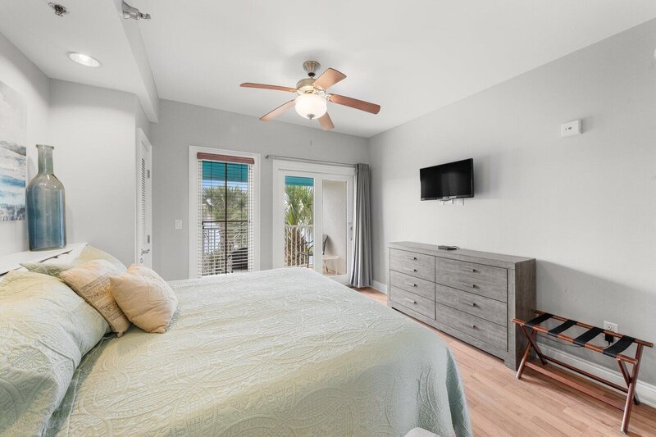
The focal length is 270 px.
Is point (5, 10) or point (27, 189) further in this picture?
point (27, 189)

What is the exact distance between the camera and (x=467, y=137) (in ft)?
10.0

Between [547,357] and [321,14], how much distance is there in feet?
10.9

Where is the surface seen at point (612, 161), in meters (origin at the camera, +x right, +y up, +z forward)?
(2.18, 0.43, 2.03)

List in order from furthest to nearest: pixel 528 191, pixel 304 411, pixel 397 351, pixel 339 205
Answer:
1. pixel 339 205
2. pixel 528 191
3. pixel 397 351
4. pixel 304 411

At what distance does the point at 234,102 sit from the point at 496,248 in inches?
134

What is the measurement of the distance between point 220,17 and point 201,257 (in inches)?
103

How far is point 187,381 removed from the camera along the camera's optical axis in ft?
3.03

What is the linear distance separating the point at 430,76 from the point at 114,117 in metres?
2.88

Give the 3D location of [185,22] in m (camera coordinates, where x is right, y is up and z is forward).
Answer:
(-1.00, 1.38, 1.87)

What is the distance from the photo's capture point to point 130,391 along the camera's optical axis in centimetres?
87

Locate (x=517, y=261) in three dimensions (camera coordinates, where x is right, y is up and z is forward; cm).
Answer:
(162, -37, 227)

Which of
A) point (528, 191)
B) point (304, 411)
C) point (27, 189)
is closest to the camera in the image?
point (304, 411)

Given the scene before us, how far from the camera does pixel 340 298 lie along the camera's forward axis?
1806mm

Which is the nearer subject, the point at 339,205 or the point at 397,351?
the point at 397,351

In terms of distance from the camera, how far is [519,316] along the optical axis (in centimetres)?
229

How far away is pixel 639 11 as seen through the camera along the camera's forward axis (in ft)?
5.76

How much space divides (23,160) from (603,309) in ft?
14.0

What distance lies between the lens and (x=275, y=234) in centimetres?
383

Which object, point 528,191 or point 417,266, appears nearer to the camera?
point 528,191

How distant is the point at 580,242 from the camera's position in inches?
86.3

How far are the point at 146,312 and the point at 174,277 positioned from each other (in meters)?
2.25

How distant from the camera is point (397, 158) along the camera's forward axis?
404 cm
